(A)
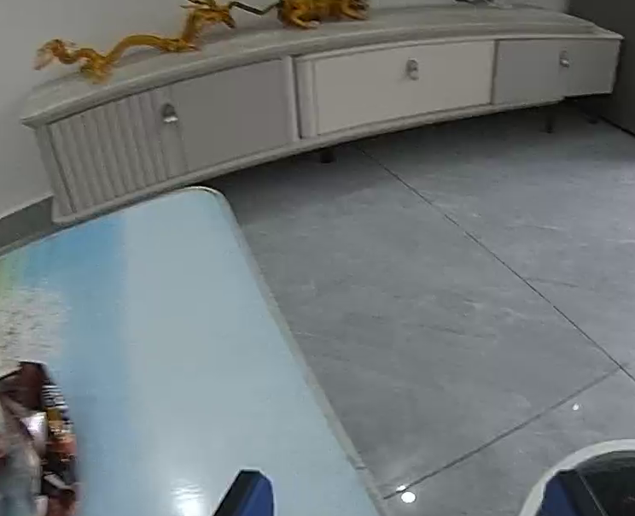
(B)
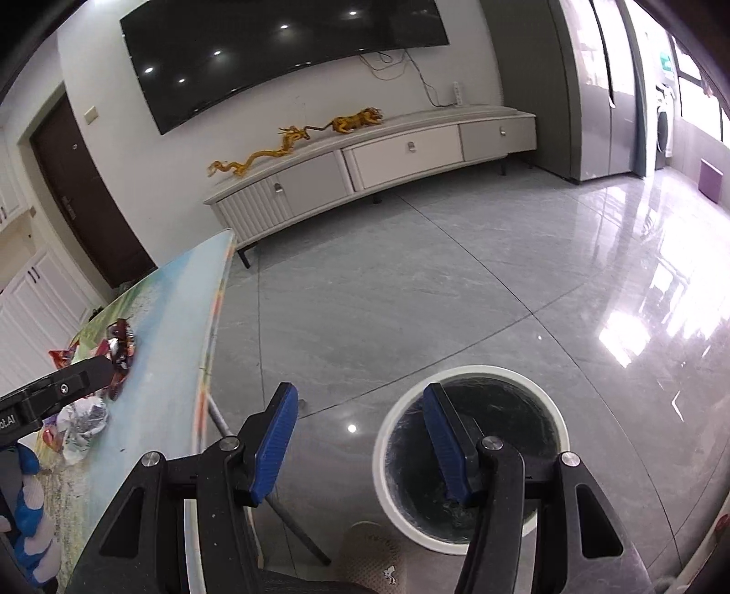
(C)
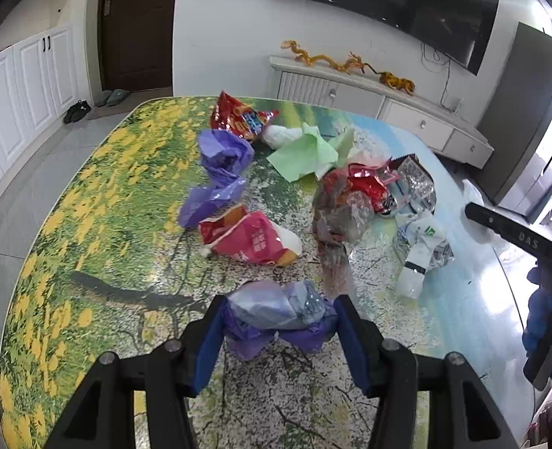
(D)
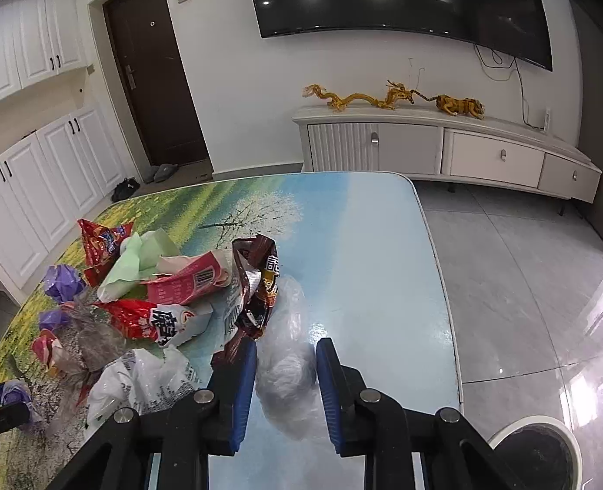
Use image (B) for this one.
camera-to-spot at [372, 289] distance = 3 ft
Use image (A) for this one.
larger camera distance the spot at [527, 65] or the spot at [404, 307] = the spot at [527, 65]
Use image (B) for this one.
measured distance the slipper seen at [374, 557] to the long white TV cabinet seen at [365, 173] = 4 ft
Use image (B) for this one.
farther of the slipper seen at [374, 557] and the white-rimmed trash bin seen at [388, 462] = the slipper
